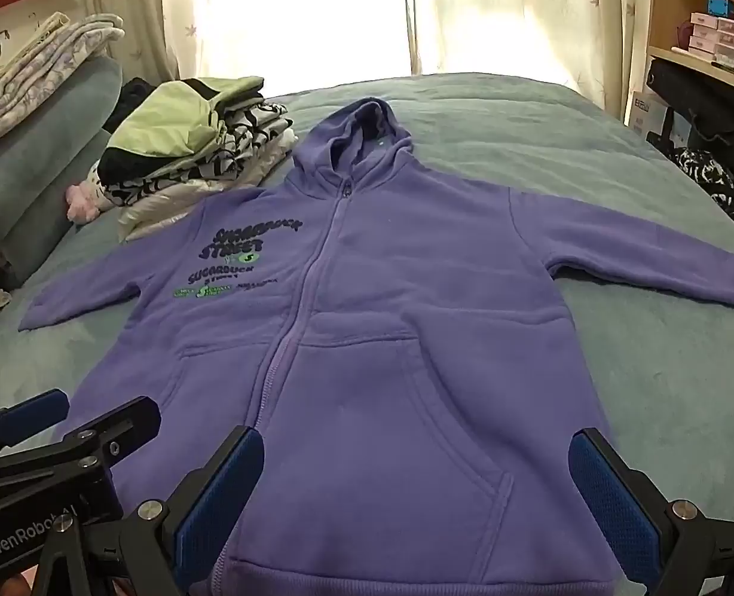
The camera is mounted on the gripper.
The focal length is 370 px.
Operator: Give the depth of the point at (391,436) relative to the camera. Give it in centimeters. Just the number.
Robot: 28
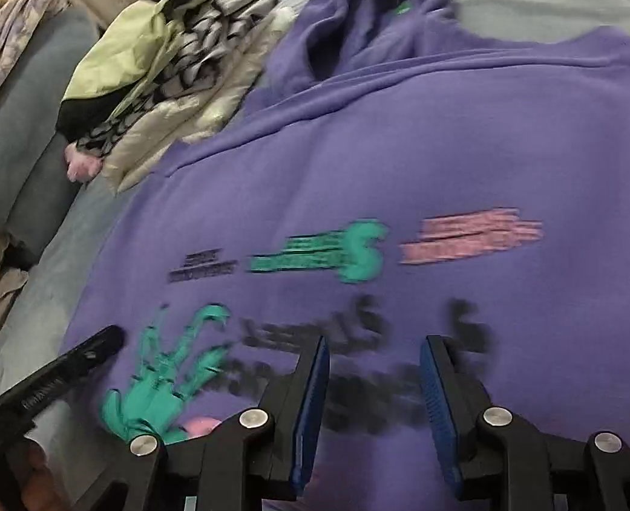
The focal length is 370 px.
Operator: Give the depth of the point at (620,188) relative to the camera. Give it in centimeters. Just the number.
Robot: 13
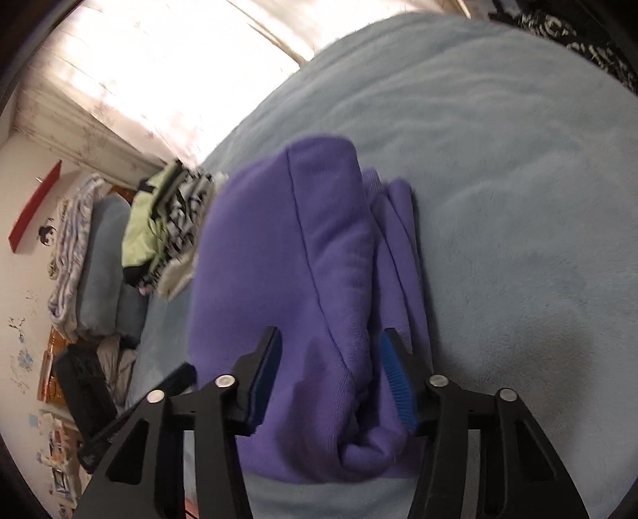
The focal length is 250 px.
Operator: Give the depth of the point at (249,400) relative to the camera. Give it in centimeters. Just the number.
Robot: 7
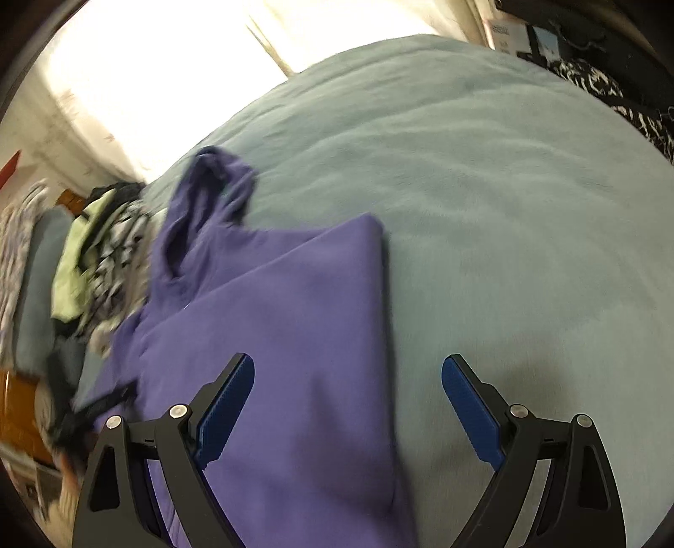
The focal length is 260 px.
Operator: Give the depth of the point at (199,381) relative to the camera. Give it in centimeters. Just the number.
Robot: 27
